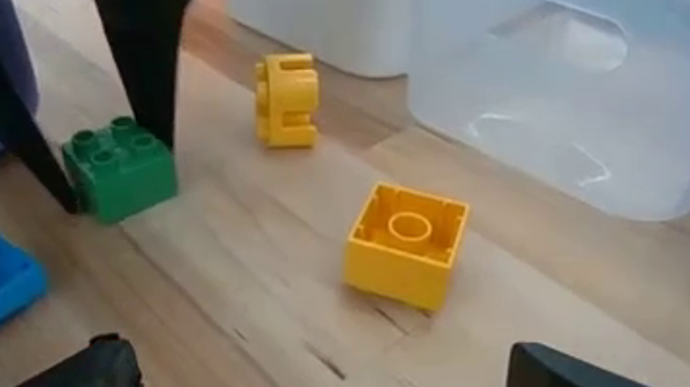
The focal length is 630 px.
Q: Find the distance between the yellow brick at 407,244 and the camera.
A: approximately 19.7 centimeters
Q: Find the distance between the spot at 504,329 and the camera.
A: approximately 20.0 centimeters
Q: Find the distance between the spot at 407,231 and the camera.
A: approximately 20.7 centimeters
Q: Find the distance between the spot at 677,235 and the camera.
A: approximately 24.2 centimeters
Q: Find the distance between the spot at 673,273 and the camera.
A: approximately 22.6 centimeters
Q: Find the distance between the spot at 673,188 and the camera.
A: approximately 23.5 centimeters
